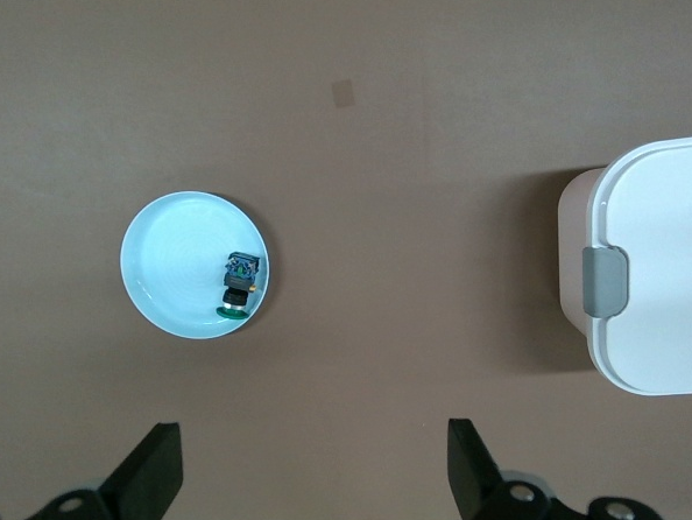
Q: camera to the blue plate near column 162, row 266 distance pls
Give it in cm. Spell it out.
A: fifty-seven centimetres
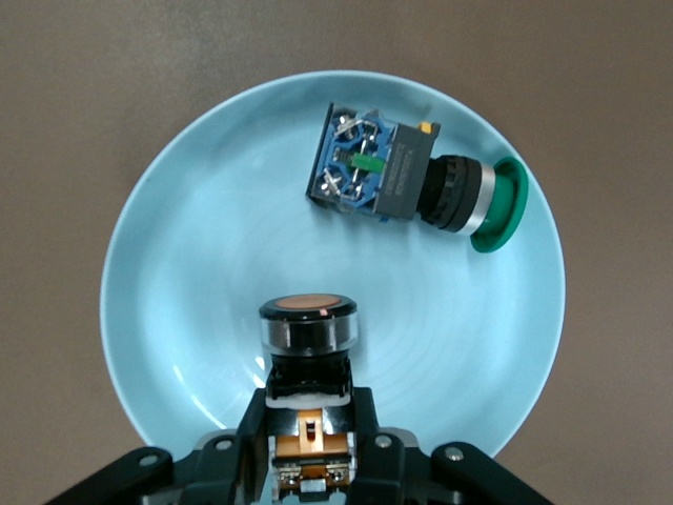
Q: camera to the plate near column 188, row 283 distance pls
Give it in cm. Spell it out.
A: seventeen centimetres
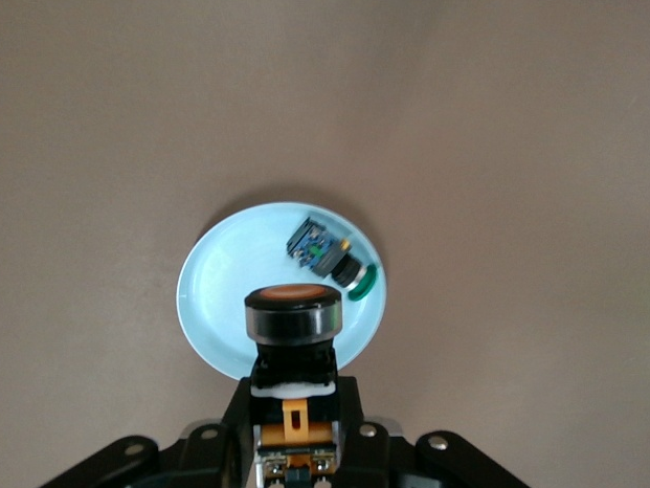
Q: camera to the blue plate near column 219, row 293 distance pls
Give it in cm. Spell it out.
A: thirty-seven centimetres
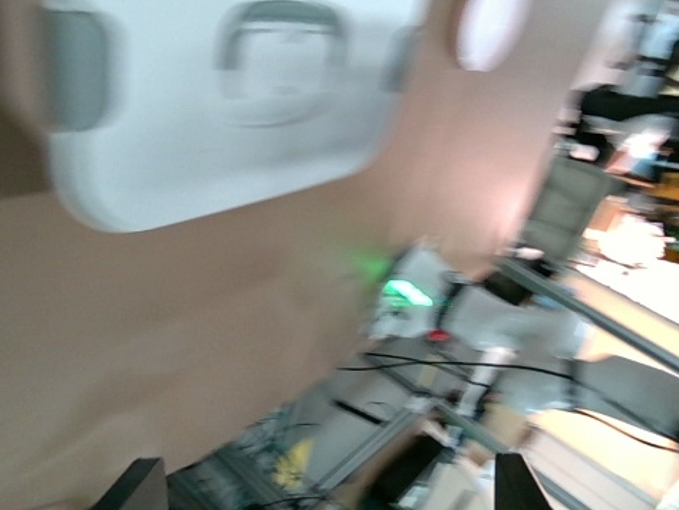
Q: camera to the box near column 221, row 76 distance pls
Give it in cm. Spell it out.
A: thirty-eight centimetres
